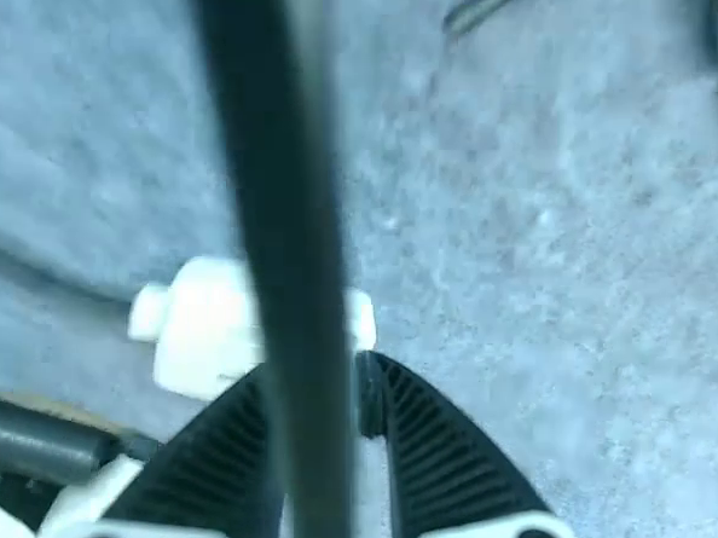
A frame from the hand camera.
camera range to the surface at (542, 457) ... 160 mm
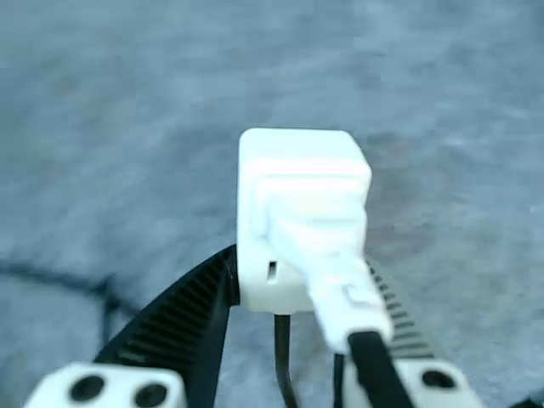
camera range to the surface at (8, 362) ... 161 mm
